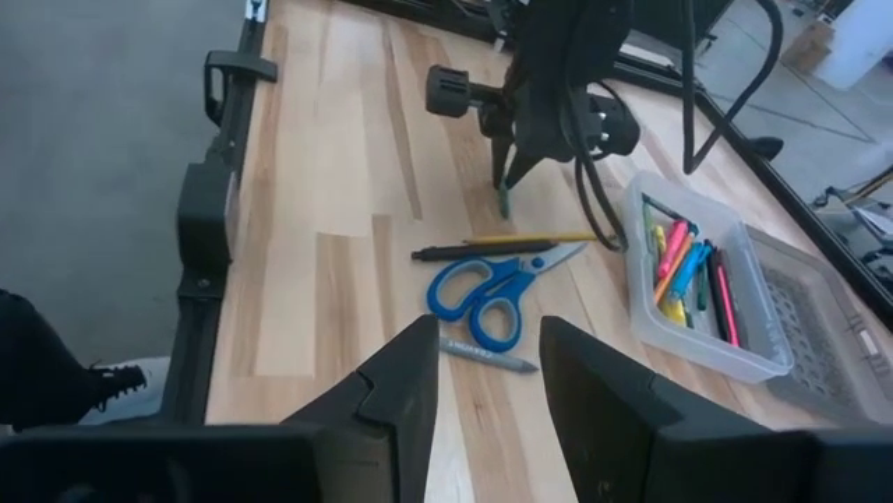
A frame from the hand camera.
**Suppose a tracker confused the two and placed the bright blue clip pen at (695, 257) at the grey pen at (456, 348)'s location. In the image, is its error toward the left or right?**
left

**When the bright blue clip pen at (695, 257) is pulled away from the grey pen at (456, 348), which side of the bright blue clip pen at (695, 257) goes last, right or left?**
left

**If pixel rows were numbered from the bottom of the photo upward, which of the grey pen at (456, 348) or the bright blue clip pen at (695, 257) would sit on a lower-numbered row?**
the grey pen

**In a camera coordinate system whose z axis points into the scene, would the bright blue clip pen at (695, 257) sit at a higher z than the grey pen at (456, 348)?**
yes

